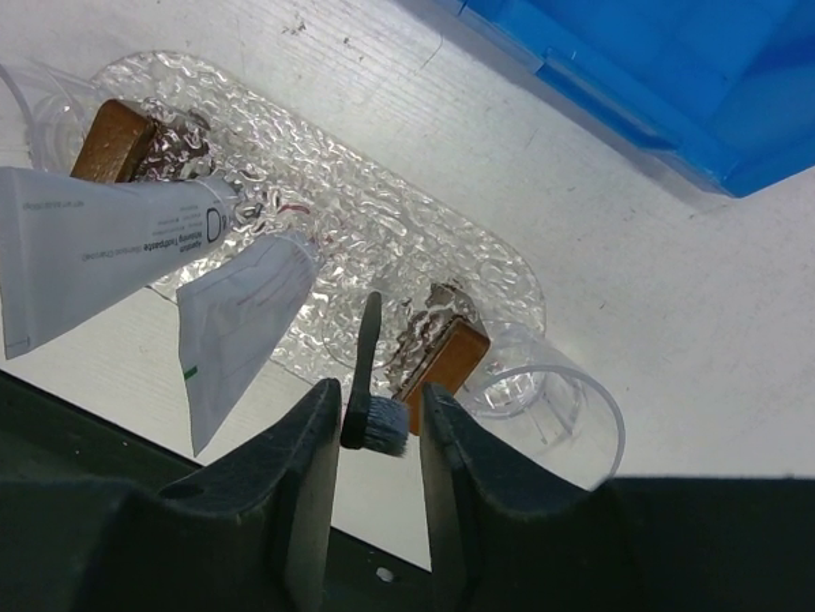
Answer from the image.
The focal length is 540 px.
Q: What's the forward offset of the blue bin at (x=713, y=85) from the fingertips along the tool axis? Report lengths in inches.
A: In the gripper's forward direction, the gap from the tips to the blue bin at (x=713, y=85) measures 7.5 inches.
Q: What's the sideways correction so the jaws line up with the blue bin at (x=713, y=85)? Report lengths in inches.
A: I need to move sideways to line up with the blue bin at (x=713, y=85), and the move is 6.7 inches to the right.
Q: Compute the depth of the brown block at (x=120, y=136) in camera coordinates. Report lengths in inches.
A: The brown block at (x=120, y=136) is at a depth of 8.4 inches.
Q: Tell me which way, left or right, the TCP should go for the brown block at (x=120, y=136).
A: Relative to my fingers, the brown block at (x=120, y=136) is on my left.
